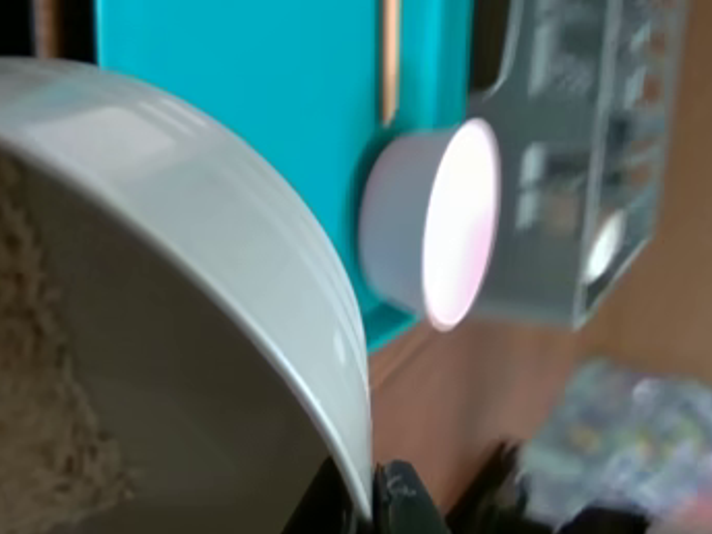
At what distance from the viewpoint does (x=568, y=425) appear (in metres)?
1.196

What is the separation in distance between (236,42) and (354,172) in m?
0.117

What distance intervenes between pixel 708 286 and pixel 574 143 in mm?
693

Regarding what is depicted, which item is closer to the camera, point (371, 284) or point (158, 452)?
point (158, 452)

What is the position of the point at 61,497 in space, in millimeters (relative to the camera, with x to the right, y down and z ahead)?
(-66, 52, 152)

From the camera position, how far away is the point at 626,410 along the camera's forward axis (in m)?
1.140

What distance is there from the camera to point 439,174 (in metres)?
0.350

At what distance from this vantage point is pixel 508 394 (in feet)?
2.447

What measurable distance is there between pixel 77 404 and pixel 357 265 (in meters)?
0.240

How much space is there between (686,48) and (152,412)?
102.9 cm

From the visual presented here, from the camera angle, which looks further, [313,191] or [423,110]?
[423,110]

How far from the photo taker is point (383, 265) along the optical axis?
0.371m

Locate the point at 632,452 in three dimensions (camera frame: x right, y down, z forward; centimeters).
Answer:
(47.6, 31.8, 115.1)

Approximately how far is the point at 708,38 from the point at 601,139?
64.1 cm

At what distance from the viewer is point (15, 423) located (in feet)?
0.487

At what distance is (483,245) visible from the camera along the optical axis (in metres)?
0.441

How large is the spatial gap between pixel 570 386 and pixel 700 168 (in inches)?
15.36

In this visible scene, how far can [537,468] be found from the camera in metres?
1.242

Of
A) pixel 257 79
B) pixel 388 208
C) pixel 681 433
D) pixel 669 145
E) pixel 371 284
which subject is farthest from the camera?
pixel 681 433

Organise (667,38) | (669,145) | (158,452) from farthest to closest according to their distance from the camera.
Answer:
(669,145) → (667,38) → (158,452)

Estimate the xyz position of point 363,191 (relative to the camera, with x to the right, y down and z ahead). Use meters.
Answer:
(0.004, -0.042, 0.375)

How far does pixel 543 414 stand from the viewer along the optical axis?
936mm
